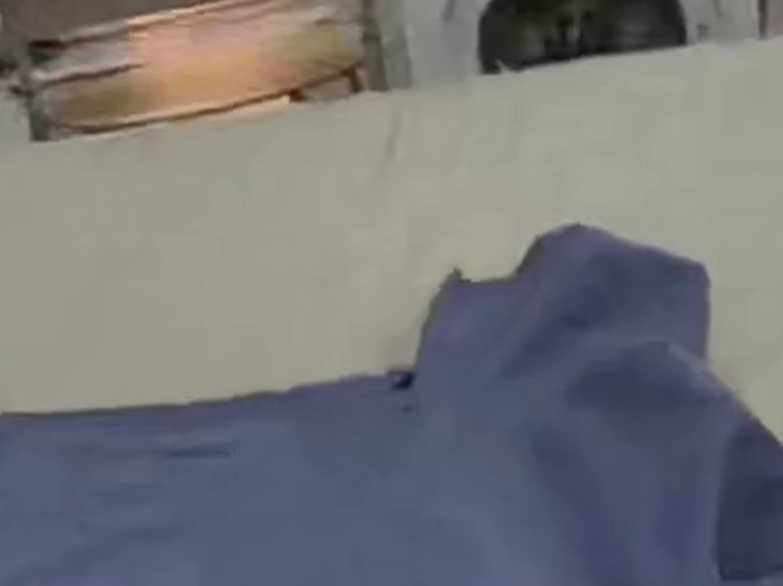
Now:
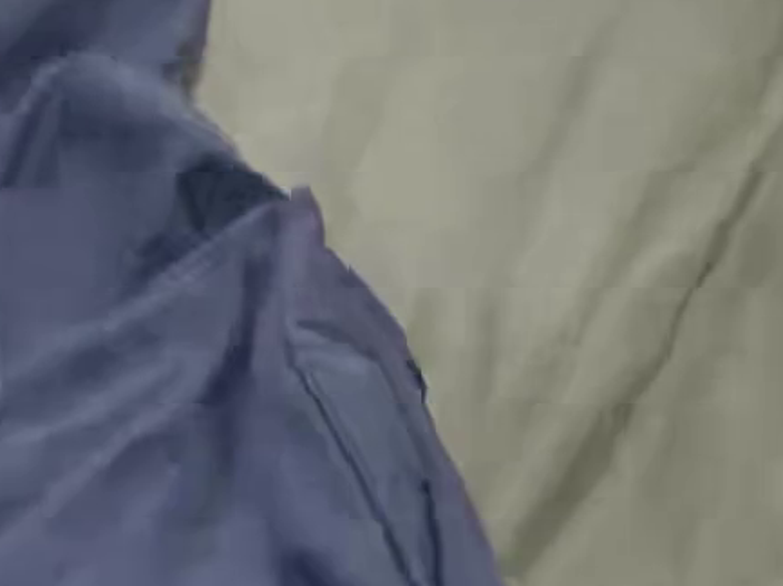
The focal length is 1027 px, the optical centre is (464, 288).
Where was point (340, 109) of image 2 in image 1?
out of view
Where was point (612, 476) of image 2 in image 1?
out of view
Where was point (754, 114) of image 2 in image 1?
out of view
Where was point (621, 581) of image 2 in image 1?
out of view
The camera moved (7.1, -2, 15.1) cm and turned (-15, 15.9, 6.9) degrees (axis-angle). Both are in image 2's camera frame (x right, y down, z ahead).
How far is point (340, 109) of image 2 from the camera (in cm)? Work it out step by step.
Match in image 1: out of view, so can't triangulate
Depth by eye ≈ 34.2 cm
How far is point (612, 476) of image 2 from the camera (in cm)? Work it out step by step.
Match in image 1: out of view, so can't triangulate
Depth by eye ≈ 22.4 cm
